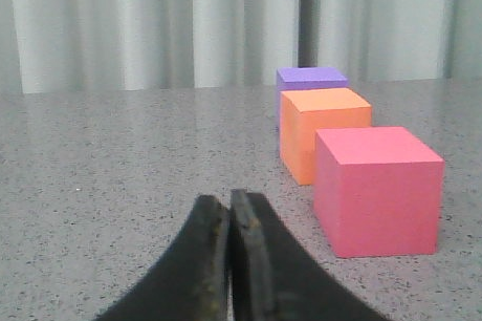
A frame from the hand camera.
Grasp planning: width of the pinkish-red block seen at 377,191 (cm)? 8.1
What's the depth to the pinkish-red block seen at 377,191 (cm)? 29.5
The purple block seen at 291,79 is how far from the camera (cm)? 49.5
